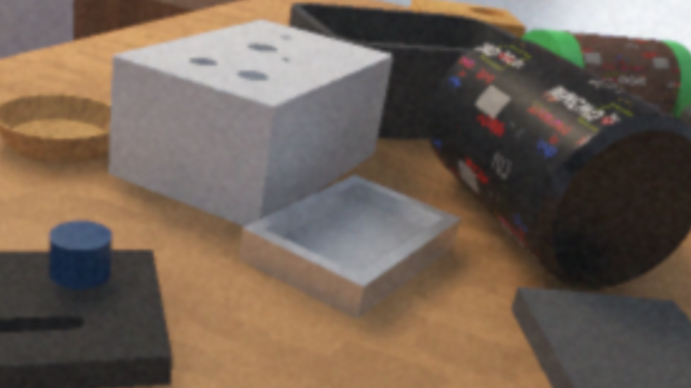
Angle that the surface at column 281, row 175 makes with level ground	90 deg
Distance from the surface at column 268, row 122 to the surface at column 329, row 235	5cm
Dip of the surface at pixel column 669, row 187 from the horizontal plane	90 deg
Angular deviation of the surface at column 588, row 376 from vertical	90 deg
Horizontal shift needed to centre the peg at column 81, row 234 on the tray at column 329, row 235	11cm
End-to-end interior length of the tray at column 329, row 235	7cm
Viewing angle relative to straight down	66 deg
